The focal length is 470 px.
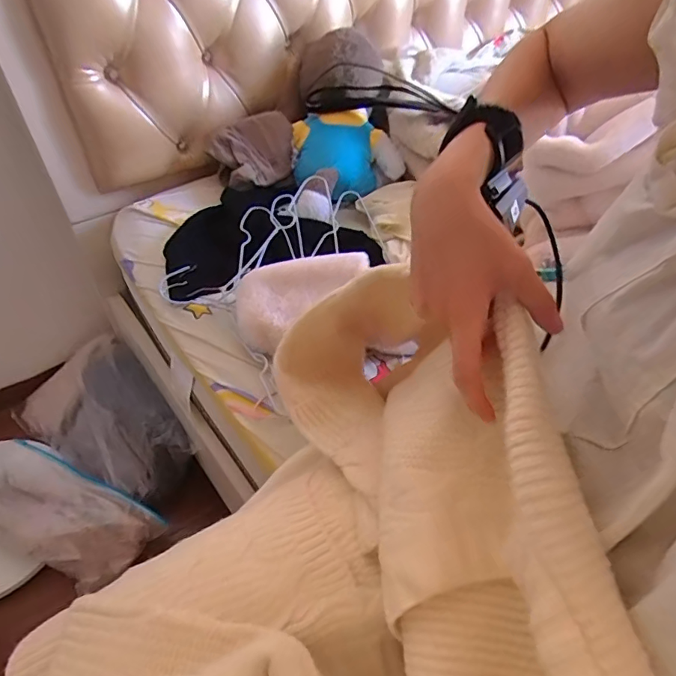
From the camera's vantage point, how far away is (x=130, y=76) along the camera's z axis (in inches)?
30.84

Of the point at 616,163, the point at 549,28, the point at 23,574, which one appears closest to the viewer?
the point at 549,28

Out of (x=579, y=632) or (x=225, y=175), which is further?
(x=225, y=175)

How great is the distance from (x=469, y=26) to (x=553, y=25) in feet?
3.015

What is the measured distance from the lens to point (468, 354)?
1.048 ft

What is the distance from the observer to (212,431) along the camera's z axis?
0.713 m

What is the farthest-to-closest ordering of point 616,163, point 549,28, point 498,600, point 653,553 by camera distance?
point 616,163 → point 549,28 → point 498,600 → point 653,553

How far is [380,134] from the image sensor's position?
85.7 centimetres

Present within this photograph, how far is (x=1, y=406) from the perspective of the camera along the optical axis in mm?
1144

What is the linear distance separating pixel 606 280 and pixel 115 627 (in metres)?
0.400

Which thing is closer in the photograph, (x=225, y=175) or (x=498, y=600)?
(x=498, y=600)

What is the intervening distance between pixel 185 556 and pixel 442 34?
47.18 inches

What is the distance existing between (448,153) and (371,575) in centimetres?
32.4

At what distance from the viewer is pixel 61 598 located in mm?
901

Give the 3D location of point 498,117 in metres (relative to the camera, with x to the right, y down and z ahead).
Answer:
(0.114, -0.156, 0.342)

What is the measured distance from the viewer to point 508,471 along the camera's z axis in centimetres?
34.0

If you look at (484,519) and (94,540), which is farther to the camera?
(94,540)

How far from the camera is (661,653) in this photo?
22.5 cm

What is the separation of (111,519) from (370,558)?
679 mm

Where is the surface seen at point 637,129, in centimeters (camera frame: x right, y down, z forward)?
(34.5, -23.9, 56.0)

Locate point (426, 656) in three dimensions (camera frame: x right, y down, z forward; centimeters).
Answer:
(5.5, 20.0, 29.0)

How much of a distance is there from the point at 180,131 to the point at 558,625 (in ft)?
2.975

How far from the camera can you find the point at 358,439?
426mm
